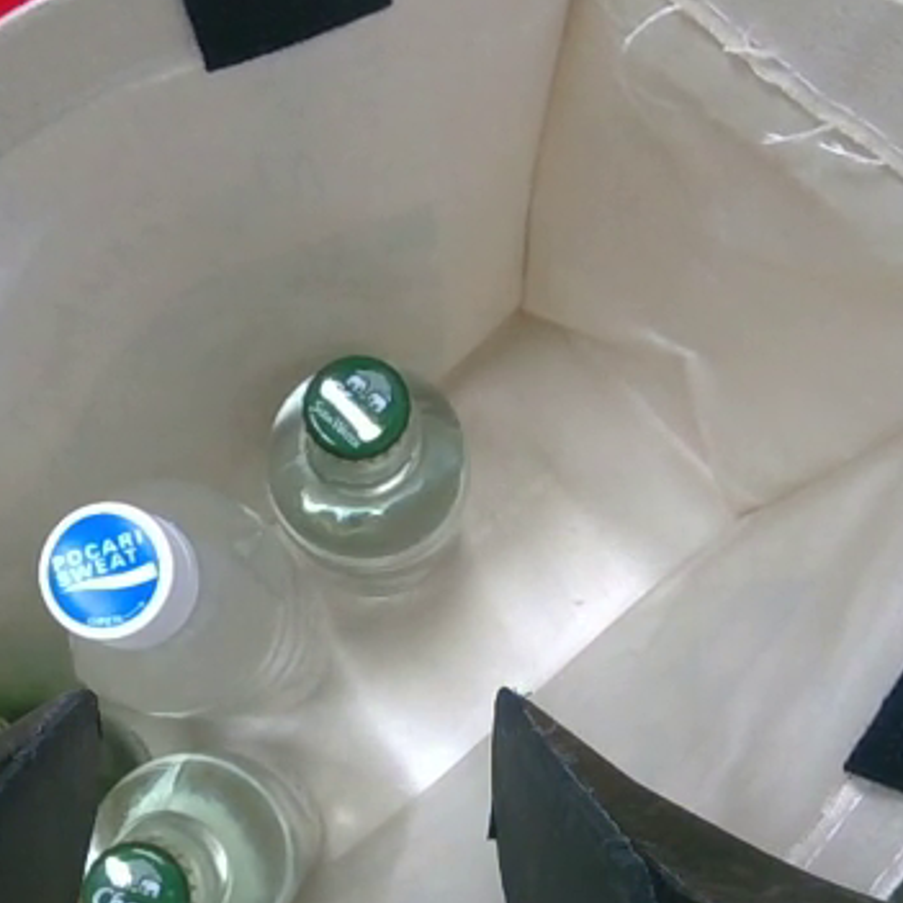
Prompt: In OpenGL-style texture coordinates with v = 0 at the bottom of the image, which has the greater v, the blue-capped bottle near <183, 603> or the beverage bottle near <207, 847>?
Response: the blue-capped bottle

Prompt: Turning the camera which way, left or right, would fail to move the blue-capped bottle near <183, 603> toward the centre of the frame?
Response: right

